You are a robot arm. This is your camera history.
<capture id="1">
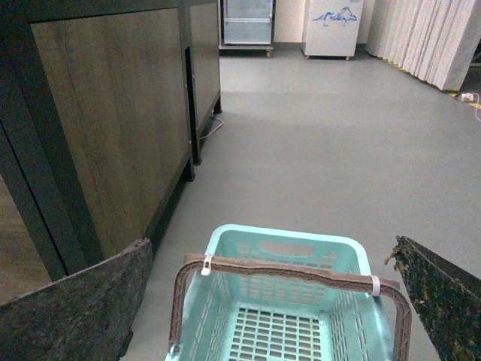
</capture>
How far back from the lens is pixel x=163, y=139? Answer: Somewhere near 0.789 m.
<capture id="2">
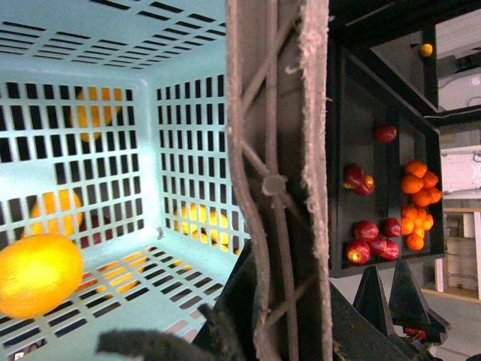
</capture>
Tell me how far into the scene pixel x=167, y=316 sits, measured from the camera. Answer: I'd estimate 0.247 m.
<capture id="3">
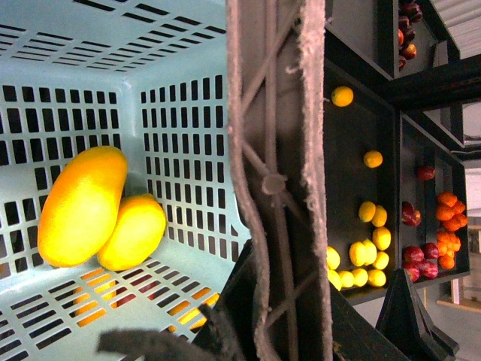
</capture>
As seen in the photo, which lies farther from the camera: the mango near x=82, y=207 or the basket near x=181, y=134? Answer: The basket is the more distant one.
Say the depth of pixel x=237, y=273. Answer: I'd say 0.083 m.
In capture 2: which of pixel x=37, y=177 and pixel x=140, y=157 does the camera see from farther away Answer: Pixel x=140, y=157, it's more distant.
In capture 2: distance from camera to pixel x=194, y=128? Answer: The depth is 0.303 m.
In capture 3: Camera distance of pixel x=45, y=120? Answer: Pixel x=45, y=120 sits about 0.268 m away.
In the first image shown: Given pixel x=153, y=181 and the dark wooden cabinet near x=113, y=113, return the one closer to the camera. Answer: Pretty sure it's the dark wooden cabinet near x=113, y=113.
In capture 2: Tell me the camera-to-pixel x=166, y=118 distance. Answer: The depth is 0.332 m.
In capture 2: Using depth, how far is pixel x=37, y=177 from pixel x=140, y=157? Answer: roughly 0.104 m
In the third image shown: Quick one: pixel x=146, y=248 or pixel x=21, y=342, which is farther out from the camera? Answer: It's pixel x=146, y=248.
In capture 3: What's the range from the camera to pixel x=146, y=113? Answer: Depth: 0.314 m.
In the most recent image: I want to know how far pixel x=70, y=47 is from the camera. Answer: 0.215 m from the camera.
